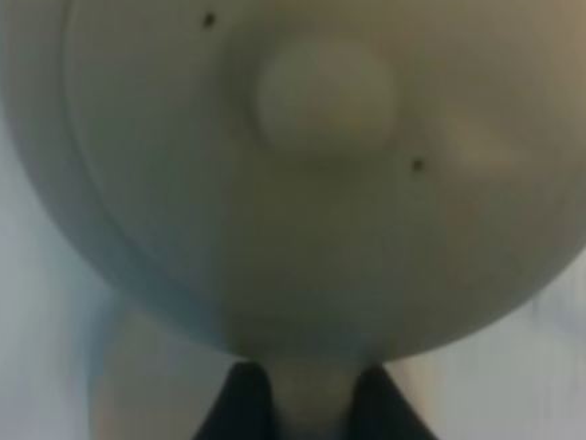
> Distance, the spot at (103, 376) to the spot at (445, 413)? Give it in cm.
10.9 centimetres
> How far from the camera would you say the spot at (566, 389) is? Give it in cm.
25.7 centimetres
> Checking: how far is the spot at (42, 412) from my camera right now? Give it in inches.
10.5 inches
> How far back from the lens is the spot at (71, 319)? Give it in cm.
25.4 centimetres
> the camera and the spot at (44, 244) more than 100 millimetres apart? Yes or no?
yes
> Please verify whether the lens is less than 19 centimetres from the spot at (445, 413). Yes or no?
no
